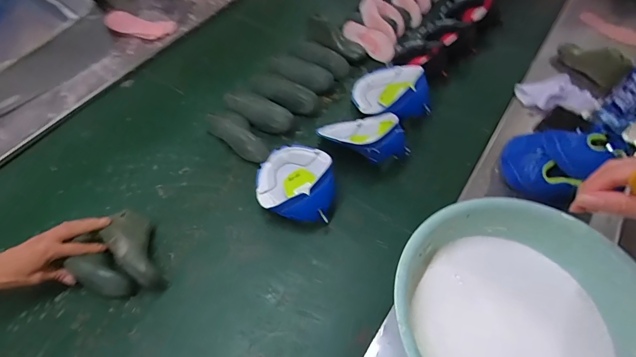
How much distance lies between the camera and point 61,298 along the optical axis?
1.844 ft

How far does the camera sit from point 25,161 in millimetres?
684

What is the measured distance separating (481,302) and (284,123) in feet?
1.574

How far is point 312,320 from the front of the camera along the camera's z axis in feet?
1.828

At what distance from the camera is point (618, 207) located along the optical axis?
33.7 cm

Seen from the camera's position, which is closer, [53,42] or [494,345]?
[494,345]

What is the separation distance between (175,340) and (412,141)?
1.916 ft

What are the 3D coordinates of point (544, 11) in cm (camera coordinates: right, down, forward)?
(67.4, -50.1, 112.0)

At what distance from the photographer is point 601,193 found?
344 millimetres

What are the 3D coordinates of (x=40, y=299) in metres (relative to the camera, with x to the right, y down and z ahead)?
(-0.458, 0.201, 0.560)

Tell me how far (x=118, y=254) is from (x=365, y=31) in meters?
0.721

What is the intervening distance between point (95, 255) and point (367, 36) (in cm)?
74.9

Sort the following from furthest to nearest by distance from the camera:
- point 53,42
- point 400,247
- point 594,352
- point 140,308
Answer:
point 53,42 → point 400,247 → point 140,308 → point 594,352

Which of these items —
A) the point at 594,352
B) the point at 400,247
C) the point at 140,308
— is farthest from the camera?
the point at 400,247

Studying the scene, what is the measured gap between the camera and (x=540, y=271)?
0.526 m

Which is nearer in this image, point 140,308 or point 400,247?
point 140,308

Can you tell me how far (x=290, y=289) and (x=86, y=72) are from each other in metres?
0.710

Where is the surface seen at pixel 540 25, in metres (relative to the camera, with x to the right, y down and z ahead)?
(0.682, -0.472, 1.153)

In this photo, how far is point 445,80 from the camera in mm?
880

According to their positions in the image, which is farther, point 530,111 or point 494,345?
point 530,111

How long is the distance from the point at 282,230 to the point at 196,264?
0.161 m

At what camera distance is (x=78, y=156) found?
707mm

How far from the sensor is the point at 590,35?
0.993 metres
